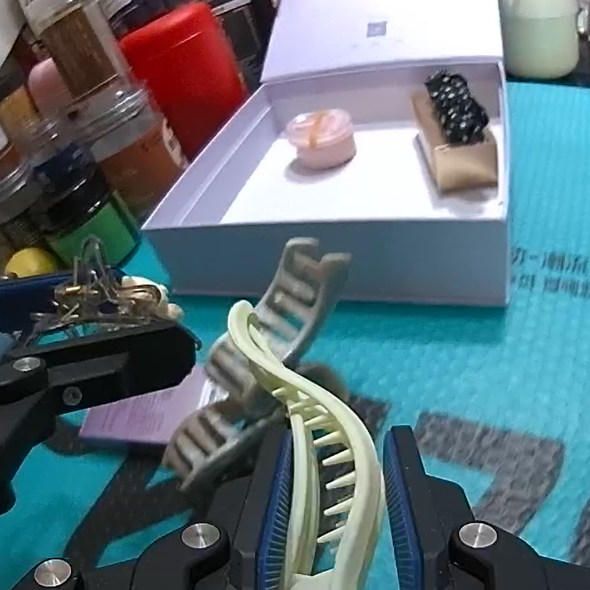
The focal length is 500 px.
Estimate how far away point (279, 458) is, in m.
0.101
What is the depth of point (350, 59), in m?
0.400
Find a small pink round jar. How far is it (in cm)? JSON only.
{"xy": [319, 136], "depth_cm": 37.2}
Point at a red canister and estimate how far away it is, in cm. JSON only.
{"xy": [181, 55], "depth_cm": 38.3}
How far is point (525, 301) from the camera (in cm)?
25.8
